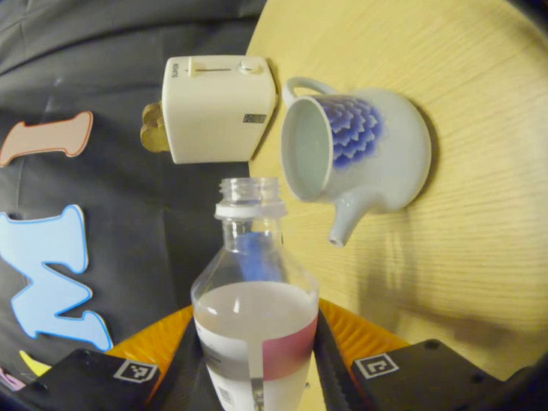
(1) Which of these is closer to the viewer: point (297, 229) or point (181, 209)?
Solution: point (297, 229)
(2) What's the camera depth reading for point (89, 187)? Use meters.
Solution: 0.397 meters
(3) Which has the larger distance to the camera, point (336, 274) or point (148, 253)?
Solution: point (148, 253)
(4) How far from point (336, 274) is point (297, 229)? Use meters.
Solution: 0.097 meters
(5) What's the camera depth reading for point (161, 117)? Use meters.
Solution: 0.307 meters
